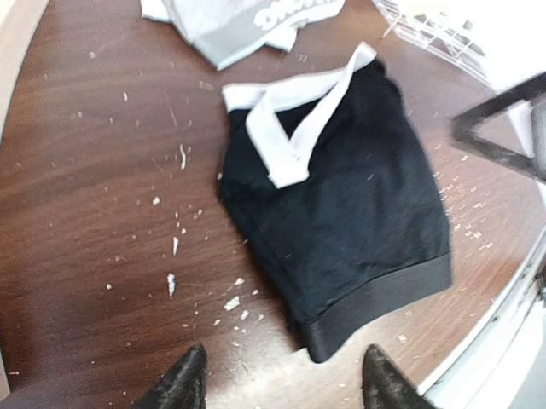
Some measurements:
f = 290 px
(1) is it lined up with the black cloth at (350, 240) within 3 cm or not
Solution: no
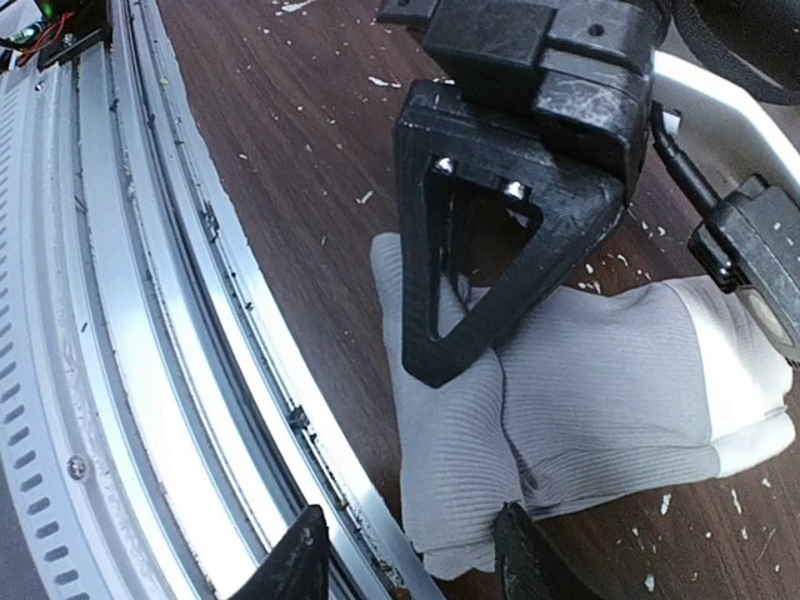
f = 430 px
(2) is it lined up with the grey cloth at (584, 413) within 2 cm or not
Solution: no
